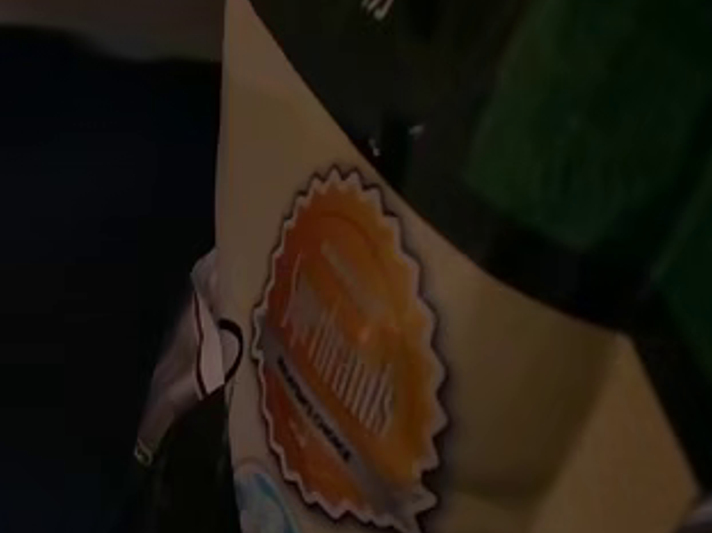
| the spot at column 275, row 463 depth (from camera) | 0.067 m |
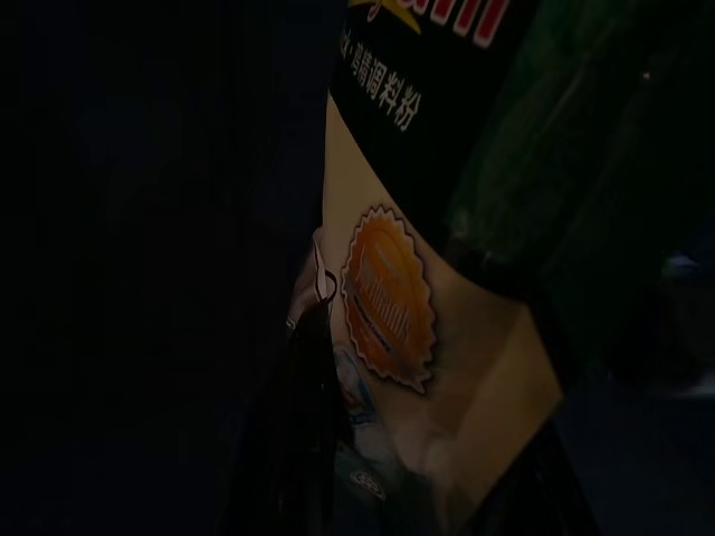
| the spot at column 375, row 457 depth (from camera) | 0.072 m |
